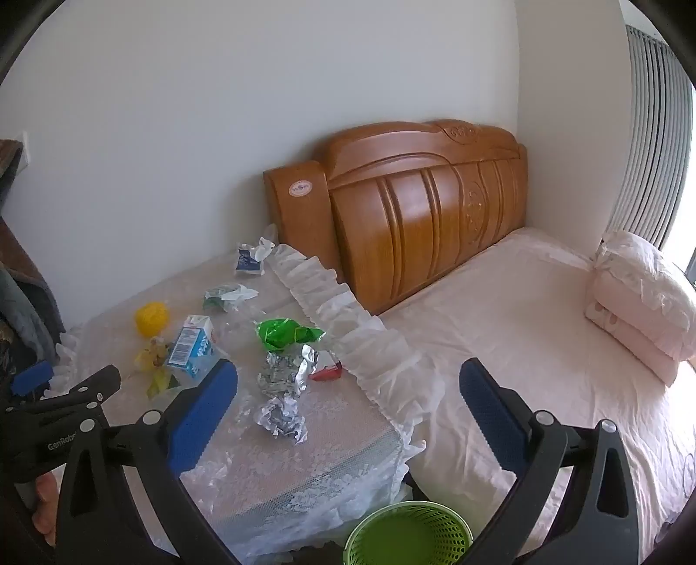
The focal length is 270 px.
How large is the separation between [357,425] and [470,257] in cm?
97.9

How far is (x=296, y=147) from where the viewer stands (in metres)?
0.626

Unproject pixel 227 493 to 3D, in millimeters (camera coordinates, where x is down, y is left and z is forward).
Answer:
(249, 143, 225)

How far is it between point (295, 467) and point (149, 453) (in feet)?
0.887

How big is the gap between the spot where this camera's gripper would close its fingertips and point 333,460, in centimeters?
22.0

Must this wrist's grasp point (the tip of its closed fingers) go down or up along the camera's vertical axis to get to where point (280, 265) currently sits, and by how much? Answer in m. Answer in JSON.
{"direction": "up", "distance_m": 0.082}

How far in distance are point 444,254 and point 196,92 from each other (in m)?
0.928

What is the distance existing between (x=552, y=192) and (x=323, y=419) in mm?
1645

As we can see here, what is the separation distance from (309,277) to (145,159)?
47.8cm

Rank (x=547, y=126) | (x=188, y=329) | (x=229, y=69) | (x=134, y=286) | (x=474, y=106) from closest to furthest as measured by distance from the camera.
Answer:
(x=188, y=329), (x=229, y=69), (x=134, y=286), (x=474, y=106), (x=547, y=126)

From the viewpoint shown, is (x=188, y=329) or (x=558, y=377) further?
(x=558, y=377)

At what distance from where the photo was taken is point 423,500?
1.624 ft

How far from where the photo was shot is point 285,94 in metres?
0.535

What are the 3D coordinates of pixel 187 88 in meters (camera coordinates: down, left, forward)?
(-0.444, 0.360, 0.398)

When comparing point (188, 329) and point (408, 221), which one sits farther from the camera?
point (408, 221)

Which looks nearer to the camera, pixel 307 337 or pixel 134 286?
pixel 307 337

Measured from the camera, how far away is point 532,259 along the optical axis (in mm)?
1076

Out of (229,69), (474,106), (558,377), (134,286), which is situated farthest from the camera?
(474,106)

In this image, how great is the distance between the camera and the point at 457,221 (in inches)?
35.81

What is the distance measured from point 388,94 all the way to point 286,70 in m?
0.336

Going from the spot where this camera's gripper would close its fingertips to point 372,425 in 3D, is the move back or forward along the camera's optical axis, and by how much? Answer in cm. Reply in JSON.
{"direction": "forward", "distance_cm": 17.3}

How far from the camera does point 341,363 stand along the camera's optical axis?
376mm

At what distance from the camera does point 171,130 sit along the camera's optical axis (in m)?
0.433

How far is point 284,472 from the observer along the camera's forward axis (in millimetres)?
255

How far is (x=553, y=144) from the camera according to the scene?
3.323 feet

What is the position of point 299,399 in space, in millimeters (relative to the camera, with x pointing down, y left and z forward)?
(153, 65, 336)

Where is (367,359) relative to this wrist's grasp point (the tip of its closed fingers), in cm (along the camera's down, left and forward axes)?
(6.7, -2.8, 24.2)
